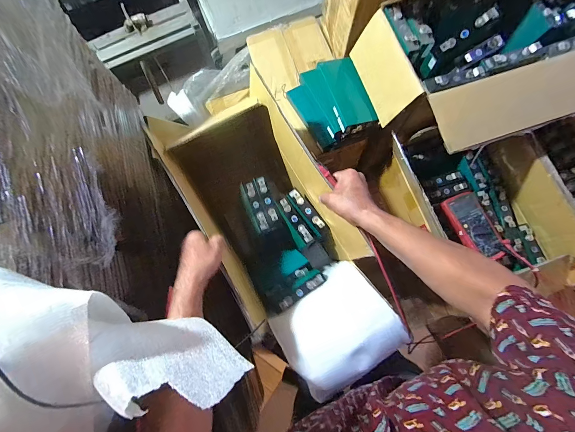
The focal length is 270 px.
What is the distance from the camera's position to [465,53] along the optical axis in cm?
56.8

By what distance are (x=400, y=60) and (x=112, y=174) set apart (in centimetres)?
68.4

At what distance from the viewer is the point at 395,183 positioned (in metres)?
0.801

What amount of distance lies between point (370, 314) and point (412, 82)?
50.0cm

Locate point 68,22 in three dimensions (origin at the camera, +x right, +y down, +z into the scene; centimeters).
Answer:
(-50.3, -44.4, 61.1)

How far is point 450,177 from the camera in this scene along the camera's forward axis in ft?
2.402

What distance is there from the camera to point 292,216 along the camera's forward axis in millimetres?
644

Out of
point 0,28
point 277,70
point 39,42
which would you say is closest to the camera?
point 0,28

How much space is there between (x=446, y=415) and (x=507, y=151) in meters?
0.711

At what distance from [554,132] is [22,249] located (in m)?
1.175

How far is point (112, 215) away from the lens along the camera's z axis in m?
0.508

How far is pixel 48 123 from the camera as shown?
43.2 centimetres

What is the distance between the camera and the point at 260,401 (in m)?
1.163

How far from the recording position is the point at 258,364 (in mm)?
1256

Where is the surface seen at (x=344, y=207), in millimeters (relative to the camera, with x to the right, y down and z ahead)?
(101, -15, 474)

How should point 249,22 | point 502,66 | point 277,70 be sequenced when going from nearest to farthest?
point 502,66, point 277,70, point 249,22

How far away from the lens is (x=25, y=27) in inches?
17.44

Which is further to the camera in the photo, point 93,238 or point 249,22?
point 249,22

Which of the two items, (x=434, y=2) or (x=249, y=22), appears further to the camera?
(x=249, y=22)

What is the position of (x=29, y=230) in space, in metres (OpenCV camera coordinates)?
(-0.338, 0.019, 0.348)

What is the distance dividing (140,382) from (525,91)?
0.950 meters
